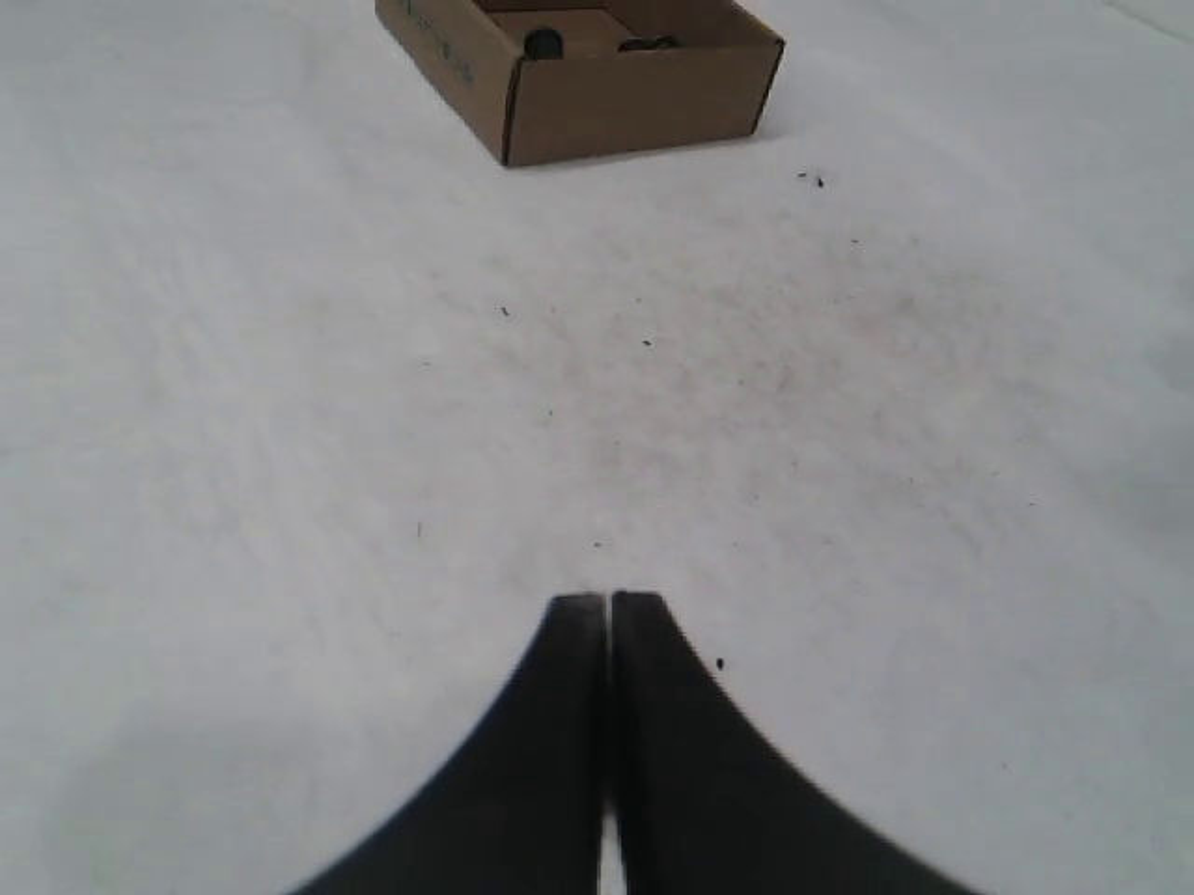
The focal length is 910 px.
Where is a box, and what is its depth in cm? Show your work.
Position in the image: (625, 103)
Opposite edges: (430, 83), (773, 83)
Size in pixels = 773 − 430 = 343 px
Physical size ≈ 17.3 cm
Distance = focal length × physical size ÷ size in pixels = 910 × 17.3 ÷ 343 = 45.9 cm
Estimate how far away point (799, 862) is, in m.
0.063
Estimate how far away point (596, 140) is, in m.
0.437
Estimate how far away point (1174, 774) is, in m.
0.264
